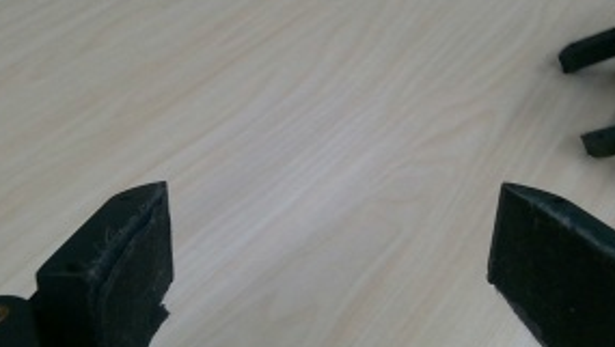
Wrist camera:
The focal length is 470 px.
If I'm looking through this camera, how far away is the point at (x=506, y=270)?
9.5cm

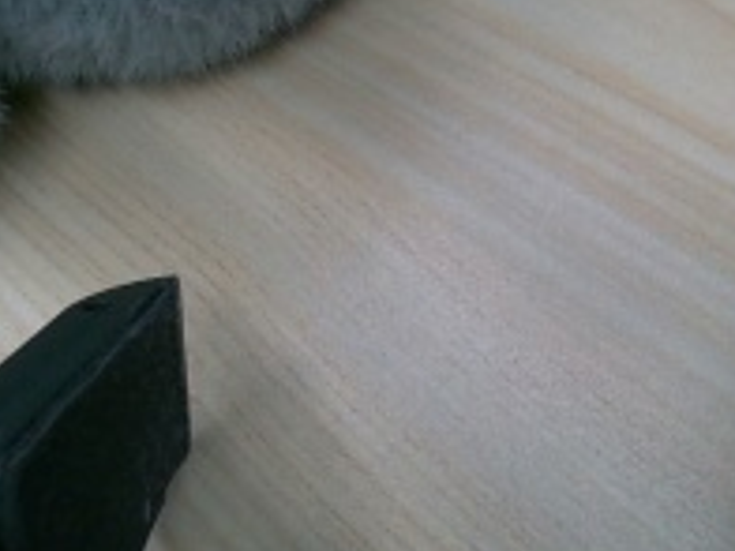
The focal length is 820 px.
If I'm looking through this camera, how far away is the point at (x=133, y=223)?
12.3cm

